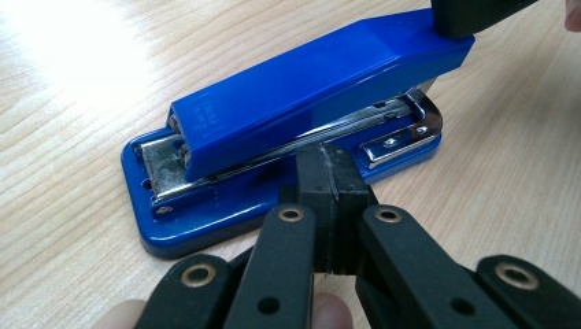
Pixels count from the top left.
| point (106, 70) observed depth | 15 centimeters |
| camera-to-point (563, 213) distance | 13 centimeters |
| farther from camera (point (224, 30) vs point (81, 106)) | point (224, 30) |
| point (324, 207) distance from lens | 6 centimeters |
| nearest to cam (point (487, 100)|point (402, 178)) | point (402, 178) |
